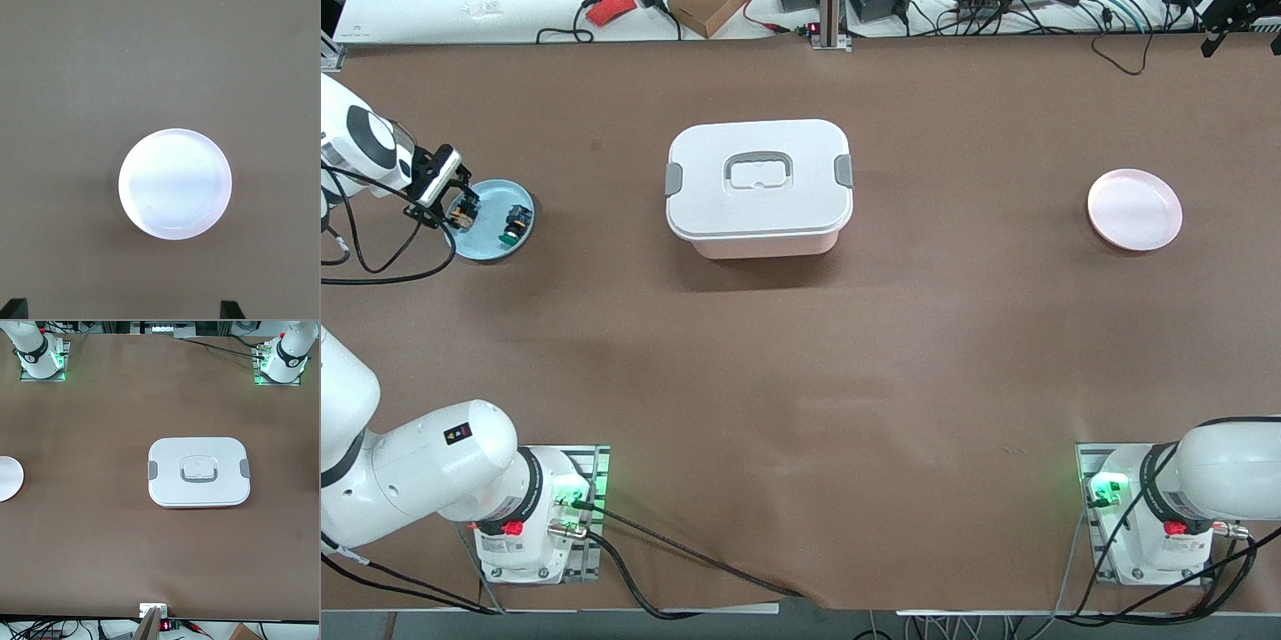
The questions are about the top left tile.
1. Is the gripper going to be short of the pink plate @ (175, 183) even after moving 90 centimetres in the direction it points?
no
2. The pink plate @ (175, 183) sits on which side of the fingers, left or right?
Hmm, right.
